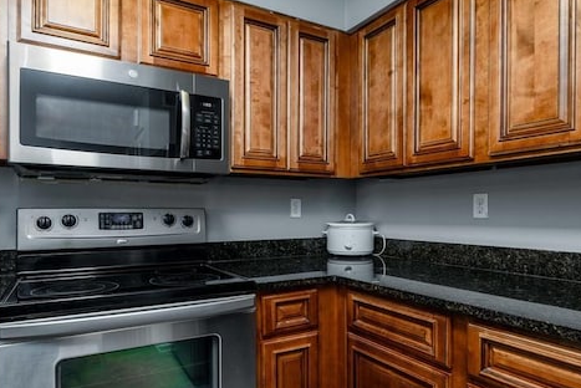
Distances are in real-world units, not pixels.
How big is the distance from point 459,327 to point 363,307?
0.45 meters

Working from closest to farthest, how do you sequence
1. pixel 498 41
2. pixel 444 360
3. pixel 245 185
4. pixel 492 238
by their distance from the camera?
pixel 444 360 < pixel 498 41 < pixel 492 238 < pixel 245 185

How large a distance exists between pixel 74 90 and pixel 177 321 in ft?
3.13

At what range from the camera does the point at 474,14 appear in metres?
1.63

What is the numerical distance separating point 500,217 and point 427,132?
515 mm

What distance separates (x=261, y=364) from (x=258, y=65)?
4.53 feet

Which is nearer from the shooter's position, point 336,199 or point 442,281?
point 442,281

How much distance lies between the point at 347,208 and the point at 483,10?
1.37 meters

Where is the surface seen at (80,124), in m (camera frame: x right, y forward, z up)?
(-0.81, 1.56, 0.26)

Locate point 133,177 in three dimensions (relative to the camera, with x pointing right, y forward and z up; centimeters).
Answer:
(-75, 193, 8)

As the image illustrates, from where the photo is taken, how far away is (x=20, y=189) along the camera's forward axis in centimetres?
175

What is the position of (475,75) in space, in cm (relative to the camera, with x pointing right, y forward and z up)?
(73, 162, 46)

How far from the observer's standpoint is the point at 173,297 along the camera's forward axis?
138 cm

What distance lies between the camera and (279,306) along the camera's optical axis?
5.36 ft

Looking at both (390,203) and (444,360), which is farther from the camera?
(390,203)

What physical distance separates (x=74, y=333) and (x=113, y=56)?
3.58ft

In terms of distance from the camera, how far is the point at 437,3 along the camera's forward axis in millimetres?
1799

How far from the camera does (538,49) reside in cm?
141

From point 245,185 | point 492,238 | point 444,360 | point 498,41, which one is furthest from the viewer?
point 245,185

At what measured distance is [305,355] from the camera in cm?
169

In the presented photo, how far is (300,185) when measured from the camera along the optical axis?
2467 millimetres

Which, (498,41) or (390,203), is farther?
(390,203)

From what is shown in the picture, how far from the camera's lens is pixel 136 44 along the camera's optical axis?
1719 mm
